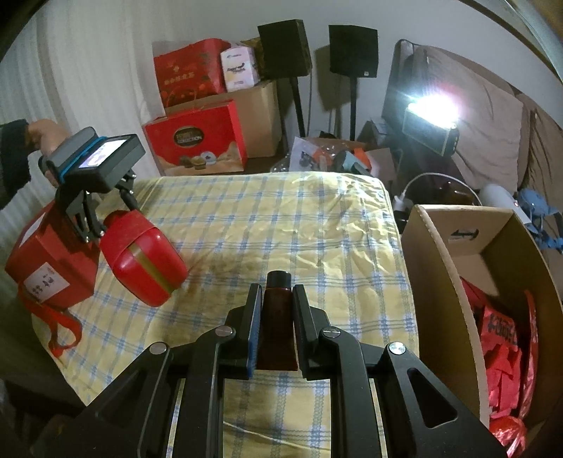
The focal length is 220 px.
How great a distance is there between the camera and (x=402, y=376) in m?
0.049

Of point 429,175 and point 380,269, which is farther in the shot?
point 429,175

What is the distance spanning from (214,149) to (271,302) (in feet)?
2.164

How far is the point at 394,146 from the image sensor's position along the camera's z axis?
2.126 feet

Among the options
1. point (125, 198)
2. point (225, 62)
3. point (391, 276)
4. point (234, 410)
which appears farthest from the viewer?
point (225, 62)

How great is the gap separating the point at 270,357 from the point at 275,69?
2.628 feet

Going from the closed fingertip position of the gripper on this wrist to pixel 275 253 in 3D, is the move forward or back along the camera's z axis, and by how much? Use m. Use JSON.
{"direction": "forward", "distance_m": 0.105}

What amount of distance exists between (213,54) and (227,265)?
2.228ft

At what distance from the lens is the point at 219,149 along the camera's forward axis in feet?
2.151

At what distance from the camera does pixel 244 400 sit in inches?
5.26

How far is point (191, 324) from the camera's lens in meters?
0.185

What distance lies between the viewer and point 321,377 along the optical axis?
0.065m

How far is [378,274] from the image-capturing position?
0.197 meters

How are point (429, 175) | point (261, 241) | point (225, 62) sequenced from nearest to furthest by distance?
point (261, 241) → point (429, 175) → point (225, 62)

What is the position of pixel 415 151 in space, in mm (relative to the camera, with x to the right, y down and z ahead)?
(364, -215, 453)

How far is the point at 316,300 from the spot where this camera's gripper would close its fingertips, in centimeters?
7.6

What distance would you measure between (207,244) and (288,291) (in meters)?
0.165

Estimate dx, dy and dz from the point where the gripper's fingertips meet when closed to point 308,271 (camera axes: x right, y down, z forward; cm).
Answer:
(3.1, 0.2, 8.4)

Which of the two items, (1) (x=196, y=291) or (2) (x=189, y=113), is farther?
(2) (x=189, y=113)

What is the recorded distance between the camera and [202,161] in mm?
690

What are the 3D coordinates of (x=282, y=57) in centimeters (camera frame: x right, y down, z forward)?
(2.0, -58.9, 54.9)

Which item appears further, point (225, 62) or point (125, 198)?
point (225, 62)

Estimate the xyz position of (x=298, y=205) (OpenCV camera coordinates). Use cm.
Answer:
(2.9, -3.6, 28.4)

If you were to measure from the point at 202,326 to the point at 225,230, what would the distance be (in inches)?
4.86

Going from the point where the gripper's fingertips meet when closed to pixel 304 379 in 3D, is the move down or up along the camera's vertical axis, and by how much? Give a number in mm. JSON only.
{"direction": "down", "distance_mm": 79}

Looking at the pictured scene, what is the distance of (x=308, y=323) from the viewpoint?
0.086 m

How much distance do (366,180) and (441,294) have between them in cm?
20.8
